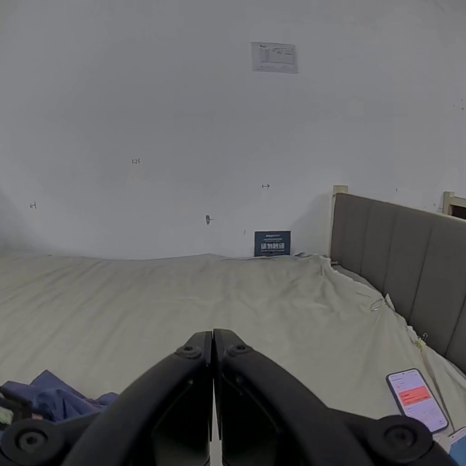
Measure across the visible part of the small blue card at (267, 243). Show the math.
Physical span ≈ 17.6 cm
Edges: (254, 244), (289, 243)
Span in the image = sqrt((289 - 254)^2 + (244 - 243)^2) = 35 px
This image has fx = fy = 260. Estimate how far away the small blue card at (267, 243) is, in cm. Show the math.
Distance from the camera = focal length * physical span / span in the image = 260 * 17.6 / 35 = 130.7 cm
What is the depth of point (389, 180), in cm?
117.6
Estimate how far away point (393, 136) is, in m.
1.13
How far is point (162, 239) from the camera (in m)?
1.24
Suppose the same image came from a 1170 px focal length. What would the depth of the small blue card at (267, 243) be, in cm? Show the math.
Distance from the camera = focal length * physical span / span in the image = 1170 * 17.6 / 35 = 588.3 cm
